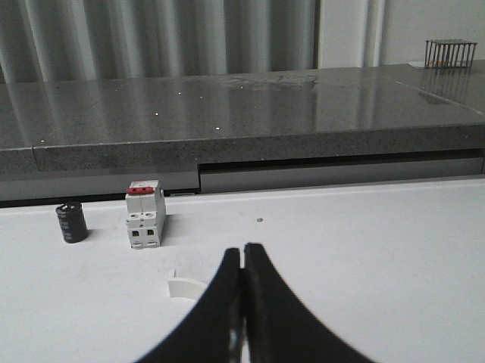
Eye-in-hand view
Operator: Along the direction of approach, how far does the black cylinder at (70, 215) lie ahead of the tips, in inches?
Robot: 12.7
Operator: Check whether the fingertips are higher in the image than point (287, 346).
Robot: yes
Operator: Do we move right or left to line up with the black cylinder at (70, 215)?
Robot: left
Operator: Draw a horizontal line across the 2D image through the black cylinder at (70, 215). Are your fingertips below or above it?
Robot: below
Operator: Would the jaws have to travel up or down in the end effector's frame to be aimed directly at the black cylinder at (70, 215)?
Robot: down
